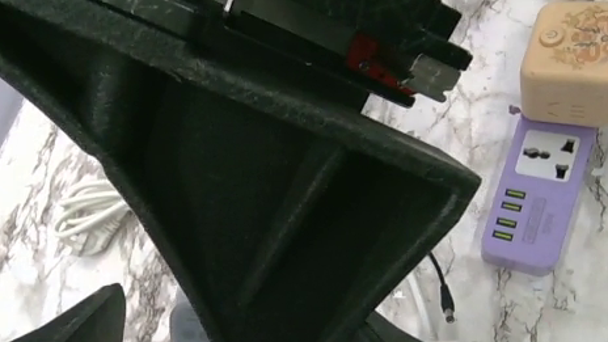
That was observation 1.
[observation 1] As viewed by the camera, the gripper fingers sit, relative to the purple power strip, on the left.
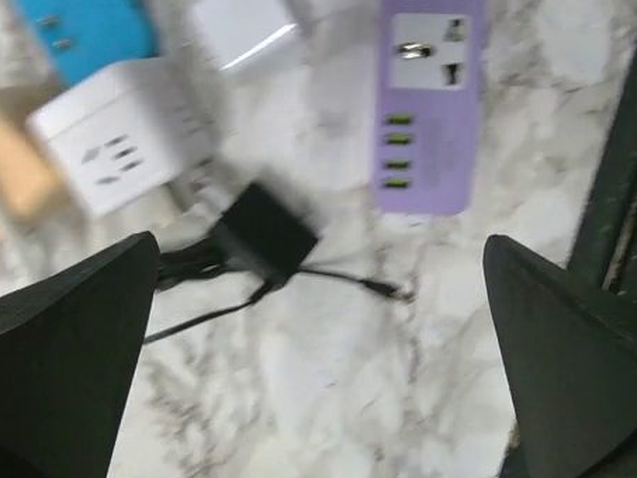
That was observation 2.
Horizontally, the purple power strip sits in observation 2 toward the right.
